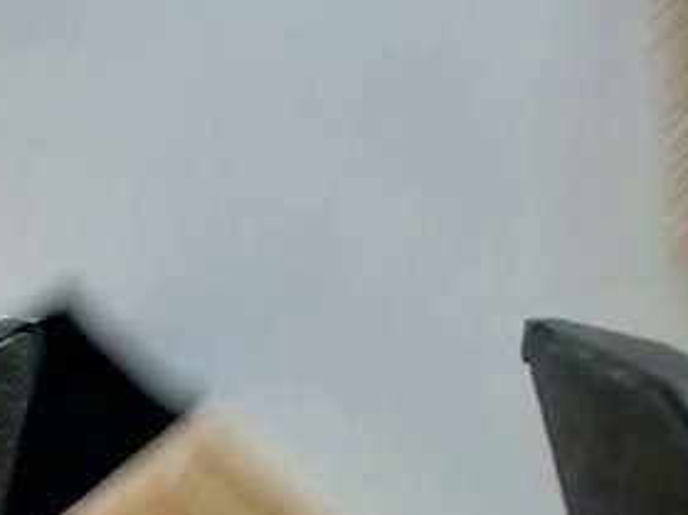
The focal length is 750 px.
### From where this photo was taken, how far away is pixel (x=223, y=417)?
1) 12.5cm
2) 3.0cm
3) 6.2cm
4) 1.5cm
1

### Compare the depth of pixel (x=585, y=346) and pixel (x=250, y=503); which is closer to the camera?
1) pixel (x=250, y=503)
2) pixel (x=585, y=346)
2

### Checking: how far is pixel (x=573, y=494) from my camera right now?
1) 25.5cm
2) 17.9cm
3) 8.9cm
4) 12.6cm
3

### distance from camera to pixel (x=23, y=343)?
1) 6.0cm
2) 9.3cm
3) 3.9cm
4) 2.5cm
2

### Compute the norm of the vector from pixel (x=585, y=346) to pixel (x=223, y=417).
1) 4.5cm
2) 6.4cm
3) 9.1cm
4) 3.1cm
2

